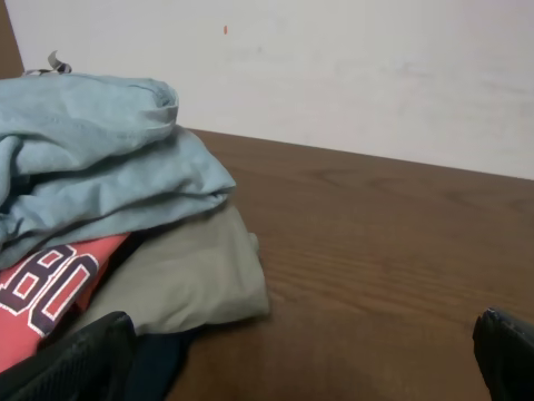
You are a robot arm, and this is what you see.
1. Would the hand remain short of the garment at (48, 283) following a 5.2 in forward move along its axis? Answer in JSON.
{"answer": false}
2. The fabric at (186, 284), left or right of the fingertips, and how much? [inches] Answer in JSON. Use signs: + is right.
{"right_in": -3.1}
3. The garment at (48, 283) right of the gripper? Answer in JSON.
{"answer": false}
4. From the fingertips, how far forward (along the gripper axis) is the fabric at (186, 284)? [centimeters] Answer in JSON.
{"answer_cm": 11.8}
